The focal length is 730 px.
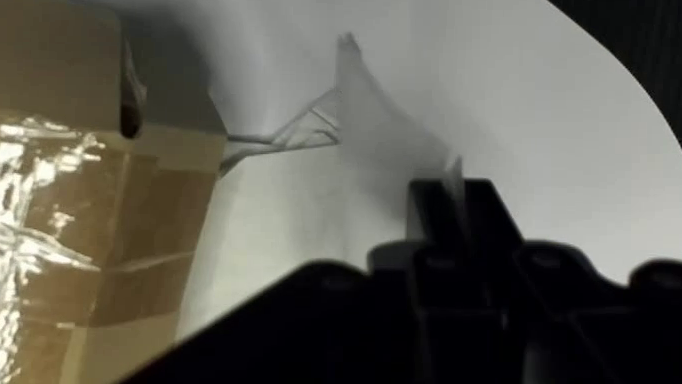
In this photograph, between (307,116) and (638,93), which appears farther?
(638,93)

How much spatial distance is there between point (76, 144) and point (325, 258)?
0.115 m

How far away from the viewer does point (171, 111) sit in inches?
8.76

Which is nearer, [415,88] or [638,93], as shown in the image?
[415,88]

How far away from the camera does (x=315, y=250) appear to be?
0.286 m

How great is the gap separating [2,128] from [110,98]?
0.030m

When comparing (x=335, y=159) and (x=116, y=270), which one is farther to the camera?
(x=335, y=159)

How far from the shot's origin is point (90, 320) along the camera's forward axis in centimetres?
21.2

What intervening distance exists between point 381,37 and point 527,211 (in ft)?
0.318

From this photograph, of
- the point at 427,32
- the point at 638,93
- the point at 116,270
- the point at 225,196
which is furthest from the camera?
the point at 638,93

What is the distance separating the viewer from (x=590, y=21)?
1.218 m

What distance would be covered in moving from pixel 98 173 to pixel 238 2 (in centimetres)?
9.8

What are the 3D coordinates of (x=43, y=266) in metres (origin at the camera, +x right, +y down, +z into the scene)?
(-0.085, 0.021, 0.208)

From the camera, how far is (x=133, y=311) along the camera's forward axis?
0.226 meters

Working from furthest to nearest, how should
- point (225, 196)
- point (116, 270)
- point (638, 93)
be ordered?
point (638, 93) → point (225, 196) → point (116, 270)

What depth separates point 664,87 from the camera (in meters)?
1.271

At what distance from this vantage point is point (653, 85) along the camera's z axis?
1.265m

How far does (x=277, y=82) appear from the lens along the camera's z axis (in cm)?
27.9

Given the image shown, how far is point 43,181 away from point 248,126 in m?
0.092

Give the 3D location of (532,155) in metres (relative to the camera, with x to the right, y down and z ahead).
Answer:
(0.080, -0.016, 0.310)

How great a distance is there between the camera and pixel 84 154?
0.204 m

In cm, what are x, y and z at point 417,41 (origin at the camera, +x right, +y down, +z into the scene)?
(3.0, -6.0, 29.0)

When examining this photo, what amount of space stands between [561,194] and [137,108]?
188mm
